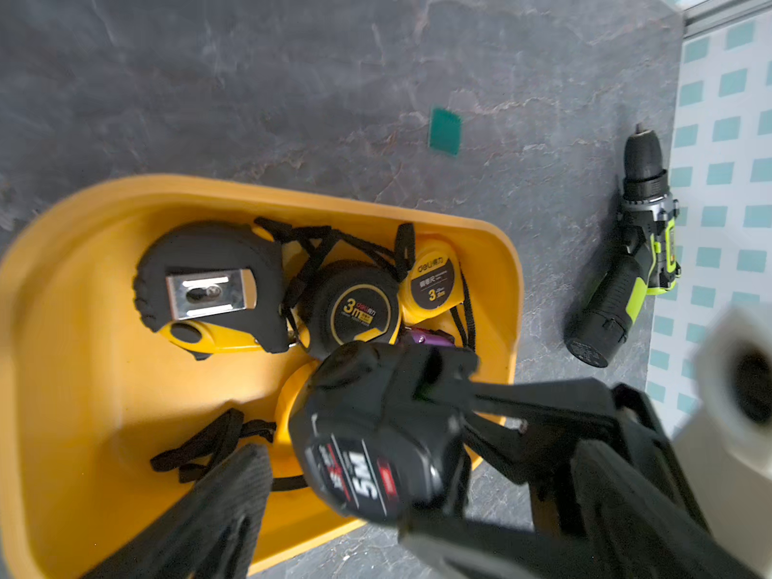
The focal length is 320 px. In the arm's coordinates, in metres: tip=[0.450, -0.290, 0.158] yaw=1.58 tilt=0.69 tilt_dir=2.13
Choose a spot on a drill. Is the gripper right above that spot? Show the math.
Drill: at (636, 261)
Spot straight below the gripper: (385, 436)
Error right in the picture ≈ 0.374 m
Error up in the picture ≈ 0.036 m
Picture right, in the arm's axes = (cos(yaw), sin(yaw)) = (cos(1.58), sin(1.58)) = (-0.009, 1.000)
Picture up, in the arm's axes = (-sin(yaw), cos(yaw)) = (-1.000, -0.009)
Move = error right · picture right + error up · picture up = 0.374 · (-0.009, 1.000) + 0.036 · (-1.000, -0.009) = (-0.039, 0.374) m
Goal = tip + move = (0.450, -0.290) + (-0.039, 0.374) = (0.411, 0.084) m
Distance to move = √((-0.039)² + 0.374²) = 0.376 m
Lined up (within 0.02 m)? 0.376 ≥ 0.02, so no
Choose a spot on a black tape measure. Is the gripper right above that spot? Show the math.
Black tape measure: at (365, 441)
Spot straight below the gripper: (385, 436)
Error right in the picture ≈ -0.004 m
Error up in the picture ≈ -0.004 m
Picture right, in the arm's axes = (cos(yaw), sin(yaw)) = (cos(1.58), sin(1.58)) = (-0.009, 1.000)
Picture up, in the arm's axes = (-sin(yaw), cos(yaw)) = (-1.000, -0.009)
Move = error right · picture right + error up · picture up = -0.004 · (-0.009, 1.000) + (-0.004) · (-1.000, -0.009) = (0.004, -0.004) m
Goal = tip + move = (0.450, -0.290) + (0.004, -0.004) = (0.454, -0.294) m
Distance to move = √(0.004² + (-0.004)²) = 0.006 m
Lined up (within 0.02 m)? 0.006 < 0.02, so yes
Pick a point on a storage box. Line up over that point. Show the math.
Storage box: at (48, 380)
Spot straight below the gripper: (385, 436)
Error right in the picture ≈ -0.096 m
Error up in the picture ≈ 0.014 m
Picture right, in the arm's axes = (cos(yaw), sin(yaw)) = (cos(1.58), sin(1.58)) = (-0.009, 1.000)
Picture up, in the arm's axes = (-sin(yaw), cos(yaw)) = (-1.000, -0.009)
Move = error right · picture right + error up · picture up = -0.096 · (-0.009, 1.000) + 0.014 · (-1.000, -0.009) = (-0.013, -0.096) m
Goal = tip + move = (0.450, -0.290) + (-0.013, -0.096) = (0.437, -0.386) m
Distance to move = √((-0.013)² + (-0.096)²) = 0.097 m
Lined up to begin with (within 0.02 m)? 0.097 ≥ 0.02, so no
